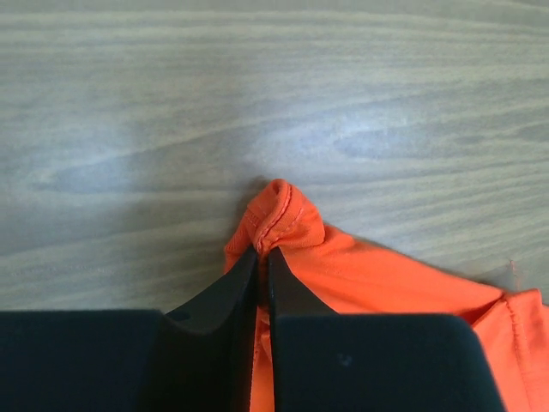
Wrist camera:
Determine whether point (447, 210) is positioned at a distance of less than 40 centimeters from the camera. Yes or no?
yes
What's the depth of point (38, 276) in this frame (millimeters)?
129 millimeters
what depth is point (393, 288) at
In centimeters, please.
18.0 centimeters
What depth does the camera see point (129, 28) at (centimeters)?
12.1 centimeters
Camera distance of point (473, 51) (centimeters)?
16.9 centimeters
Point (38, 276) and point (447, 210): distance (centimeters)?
19.7 centimeters
